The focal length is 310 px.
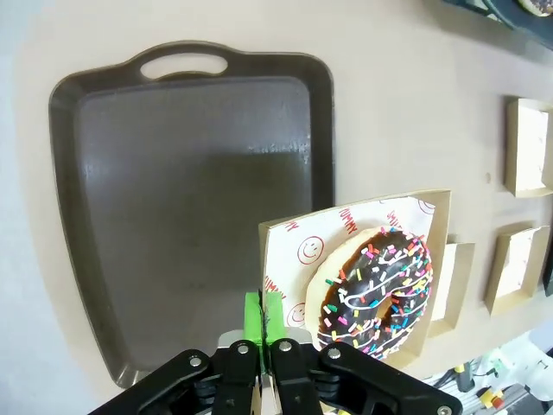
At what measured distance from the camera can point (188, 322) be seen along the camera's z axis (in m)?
0.356

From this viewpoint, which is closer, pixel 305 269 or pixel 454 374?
pixel 305 269

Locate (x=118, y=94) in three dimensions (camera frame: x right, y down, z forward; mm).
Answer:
(-157, -123, 281)

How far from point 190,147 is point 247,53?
0.360ft

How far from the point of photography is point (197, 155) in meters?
0.310

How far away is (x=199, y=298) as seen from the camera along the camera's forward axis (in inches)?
13.75

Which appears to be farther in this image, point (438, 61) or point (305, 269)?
point (438, 61)

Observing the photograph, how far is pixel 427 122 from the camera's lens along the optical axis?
34.5 cm

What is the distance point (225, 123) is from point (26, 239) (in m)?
0.278

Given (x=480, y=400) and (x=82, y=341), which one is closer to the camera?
(x=82, y=341)

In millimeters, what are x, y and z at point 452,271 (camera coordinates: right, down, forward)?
(267, 84, 403)

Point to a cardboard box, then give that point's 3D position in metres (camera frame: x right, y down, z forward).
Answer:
(363,225), at (0.051, 0.006, 0.168)

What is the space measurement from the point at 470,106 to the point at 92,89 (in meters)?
0.464

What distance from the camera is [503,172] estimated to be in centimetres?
38.4

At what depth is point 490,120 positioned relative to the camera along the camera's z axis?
360 mm

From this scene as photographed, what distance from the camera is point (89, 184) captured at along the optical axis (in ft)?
0.976

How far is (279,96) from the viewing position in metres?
0.308

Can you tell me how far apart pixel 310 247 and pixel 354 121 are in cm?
22.3
